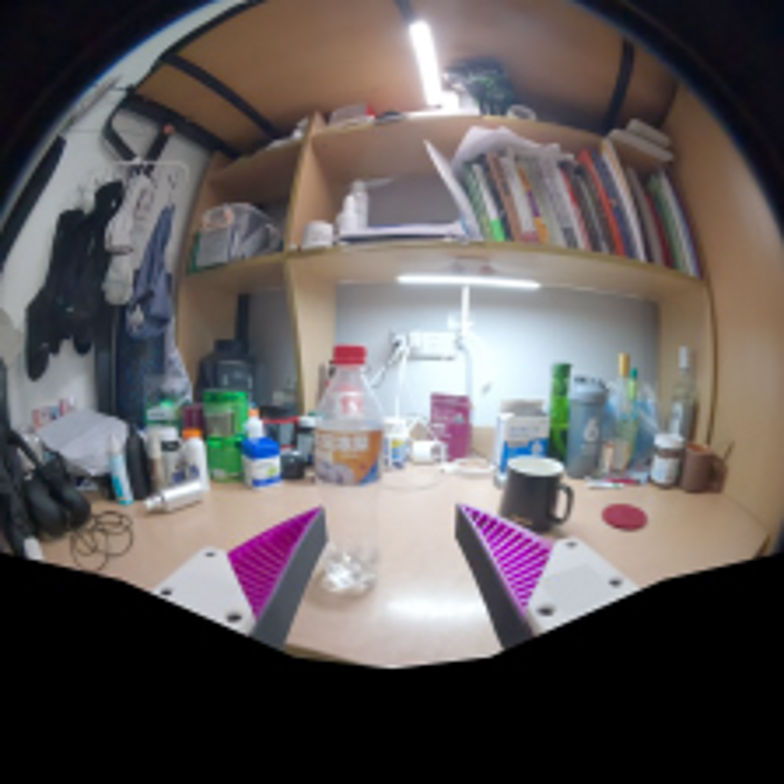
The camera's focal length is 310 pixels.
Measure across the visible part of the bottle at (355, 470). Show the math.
Physical size ≈ 5.6 cm
Edges: (316, 470), (379, 470)
Size in the image = 379 - 316 = 63 px
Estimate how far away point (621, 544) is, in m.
0.302
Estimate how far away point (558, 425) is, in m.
0.662
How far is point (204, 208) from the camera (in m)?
0.673
